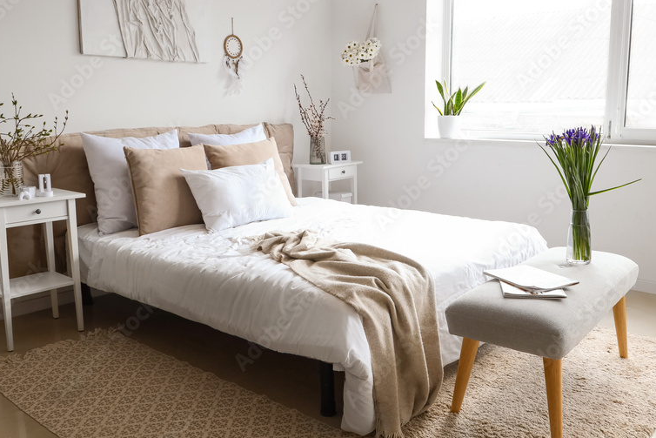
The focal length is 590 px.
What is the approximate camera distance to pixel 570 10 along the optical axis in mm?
3985

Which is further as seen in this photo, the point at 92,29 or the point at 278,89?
the point at 278,89

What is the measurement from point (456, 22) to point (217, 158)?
2.30 meters

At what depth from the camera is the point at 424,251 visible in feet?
8.69

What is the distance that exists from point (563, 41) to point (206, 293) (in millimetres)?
3043

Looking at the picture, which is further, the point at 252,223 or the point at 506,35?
the point at 506,35

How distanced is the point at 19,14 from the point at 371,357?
261 cm

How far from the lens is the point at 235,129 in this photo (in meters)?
4.08

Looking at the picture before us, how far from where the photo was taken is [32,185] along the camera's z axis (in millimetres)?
3122

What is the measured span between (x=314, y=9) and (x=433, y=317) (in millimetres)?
3302

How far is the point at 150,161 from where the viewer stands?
10.4 ft

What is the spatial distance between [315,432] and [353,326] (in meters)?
0.42

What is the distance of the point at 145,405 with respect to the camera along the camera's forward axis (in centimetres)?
233

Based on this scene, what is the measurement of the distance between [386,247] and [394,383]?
731 millimetres

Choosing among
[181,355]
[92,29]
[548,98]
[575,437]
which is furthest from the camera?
[548,98]

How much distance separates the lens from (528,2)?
419 centimetres

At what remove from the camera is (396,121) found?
15.5 ft

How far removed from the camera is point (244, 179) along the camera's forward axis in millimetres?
3307

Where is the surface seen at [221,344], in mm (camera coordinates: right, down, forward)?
(-524, 615, 2930)

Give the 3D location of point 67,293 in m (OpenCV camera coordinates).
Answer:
(-1.55, 0.45, 3.55)

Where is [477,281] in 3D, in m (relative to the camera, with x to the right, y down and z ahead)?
(0.66, 0.28, 2.62)

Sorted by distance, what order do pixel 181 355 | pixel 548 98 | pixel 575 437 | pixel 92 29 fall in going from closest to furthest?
pixel 575 437 < pixel 181 355 < pixel 92 29 < pixel 548 98

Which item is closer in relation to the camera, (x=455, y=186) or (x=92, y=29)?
(x=92, y=29)
